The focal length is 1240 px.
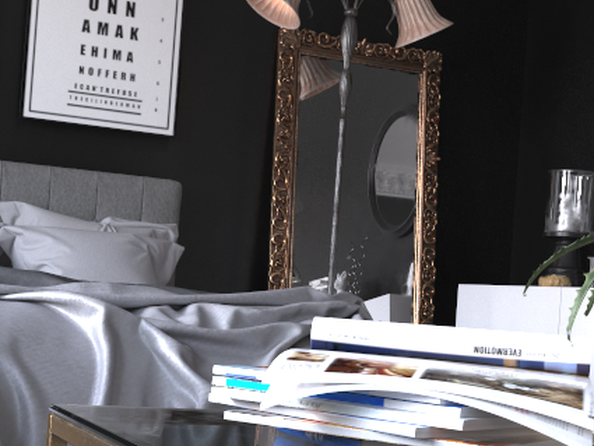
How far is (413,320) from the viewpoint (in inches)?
267

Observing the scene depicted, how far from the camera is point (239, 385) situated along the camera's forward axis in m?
1.34

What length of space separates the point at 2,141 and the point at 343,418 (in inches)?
202

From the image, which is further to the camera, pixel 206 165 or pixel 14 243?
pixel 206 165

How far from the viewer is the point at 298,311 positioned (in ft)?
12.9

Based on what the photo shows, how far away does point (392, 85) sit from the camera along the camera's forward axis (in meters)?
6.90

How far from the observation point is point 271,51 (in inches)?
263

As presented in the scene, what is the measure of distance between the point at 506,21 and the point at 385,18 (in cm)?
80

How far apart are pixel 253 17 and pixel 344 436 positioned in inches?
218

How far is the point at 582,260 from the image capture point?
20.9 ft

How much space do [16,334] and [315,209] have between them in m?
3.31

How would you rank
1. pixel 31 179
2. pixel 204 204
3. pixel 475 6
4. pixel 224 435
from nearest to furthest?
pixel 224 435 < pixel 31 179 < pixel 204 204 < pixel 475 6

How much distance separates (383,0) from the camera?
694cm

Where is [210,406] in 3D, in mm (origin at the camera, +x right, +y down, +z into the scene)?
(-244, 515, 3470)

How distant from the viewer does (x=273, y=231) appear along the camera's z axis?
6507 mm

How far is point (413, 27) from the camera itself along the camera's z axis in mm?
6188

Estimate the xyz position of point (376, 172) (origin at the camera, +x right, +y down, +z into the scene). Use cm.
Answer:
(44, -27, 680)

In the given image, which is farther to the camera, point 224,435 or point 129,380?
point 129,380

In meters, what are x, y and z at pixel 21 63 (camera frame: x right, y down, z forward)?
(-1.34, -0.77, 6.15)

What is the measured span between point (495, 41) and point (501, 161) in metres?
0.69

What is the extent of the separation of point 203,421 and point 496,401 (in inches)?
19.4

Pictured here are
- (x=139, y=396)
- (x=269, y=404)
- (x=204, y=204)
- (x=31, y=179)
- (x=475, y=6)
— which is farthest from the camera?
(x=475, y=6)
